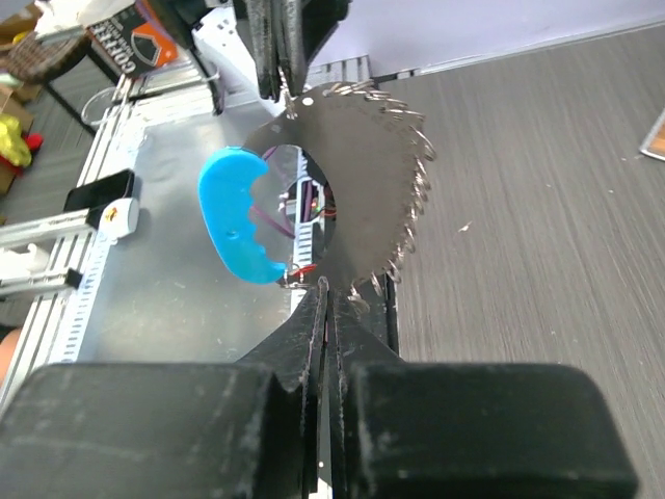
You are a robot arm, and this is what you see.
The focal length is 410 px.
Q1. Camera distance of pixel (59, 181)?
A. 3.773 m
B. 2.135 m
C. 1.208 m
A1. B. 2.135 m

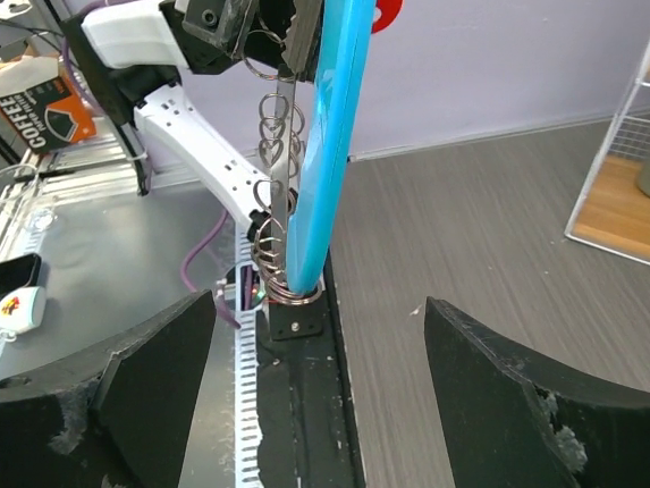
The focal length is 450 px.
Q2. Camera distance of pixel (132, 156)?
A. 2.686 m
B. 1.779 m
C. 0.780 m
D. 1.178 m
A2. C. 0.780 m

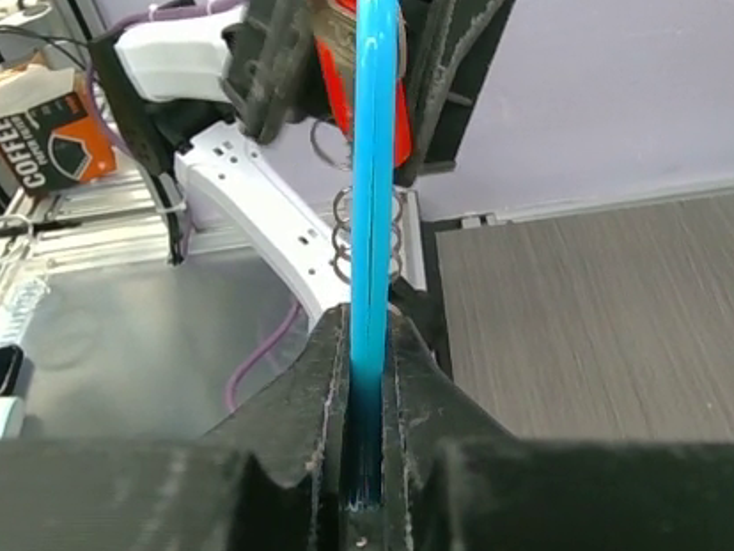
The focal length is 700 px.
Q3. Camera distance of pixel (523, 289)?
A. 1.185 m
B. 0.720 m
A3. B. 0.720 m

